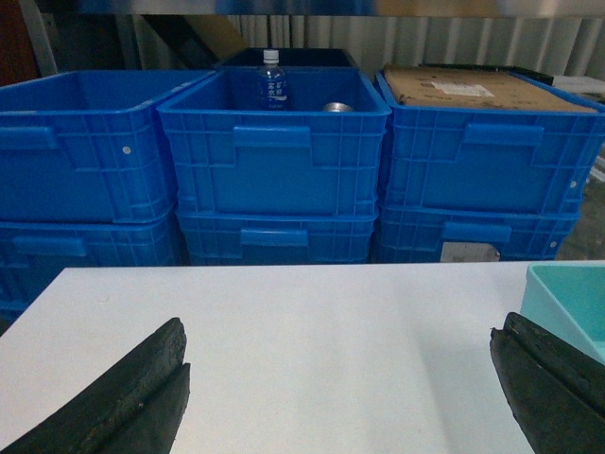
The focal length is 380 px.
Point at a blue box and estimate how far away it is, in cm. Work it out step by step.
Pixel: (301, 161)
Edges: (170, 141), (380, 143)
Size in pixels = √((380 - 170)² + (143 - 141)²) = 210 px
Actual size ≈ 29.0 cm
Depth = focal length × actual size / size in pixels = 380 × 29.0 / 210 = 52.5 cm
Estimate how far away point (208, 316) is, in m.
0.47
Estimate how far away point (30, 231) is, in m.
0.56
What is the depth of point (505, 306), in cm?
48.7
